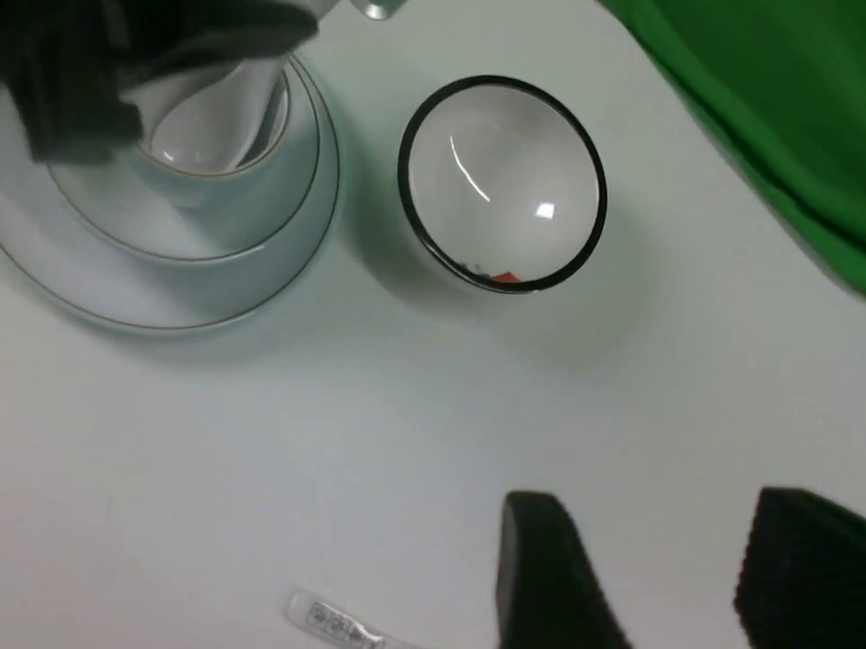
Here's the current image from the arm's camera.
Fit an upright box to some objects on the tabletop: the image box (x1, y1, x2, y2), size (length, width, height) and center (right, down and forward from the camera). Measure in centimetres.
white bowl with black rim: [398, 76, 607, 295]; [10.9, 10.9, 5.5]; [2.7, -6.6, 43.9] cm

